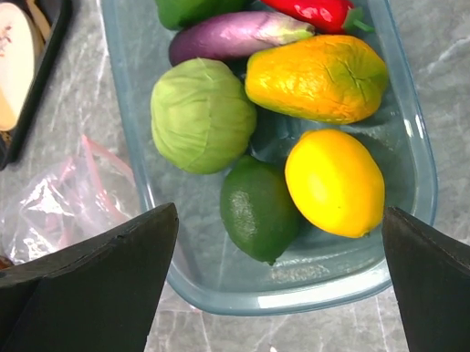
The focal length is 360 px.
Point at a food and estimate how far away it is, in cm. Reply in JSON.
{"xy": [315, 79], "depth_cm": 24.6}
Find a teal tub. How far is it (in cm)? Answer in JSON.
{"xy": [420, 170], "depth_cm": 20.2}
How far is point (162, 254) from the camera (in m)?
0.14
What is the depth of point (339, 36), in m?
0.25
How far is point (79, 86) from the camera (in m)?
0.51
